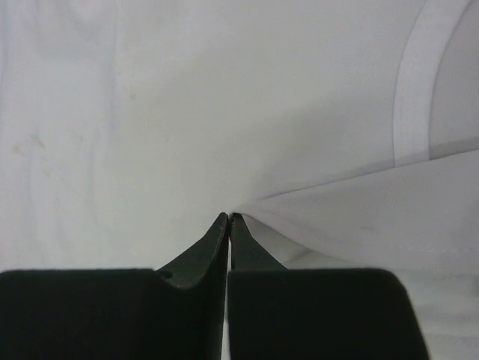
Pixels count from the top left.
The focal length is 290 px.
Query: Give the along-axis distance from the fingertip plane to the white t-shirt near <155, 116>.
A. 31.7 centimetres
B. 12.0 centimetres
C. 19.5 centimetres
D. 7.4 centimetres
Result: D
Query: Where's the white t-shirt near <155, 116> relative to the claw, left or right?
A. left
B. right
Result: A
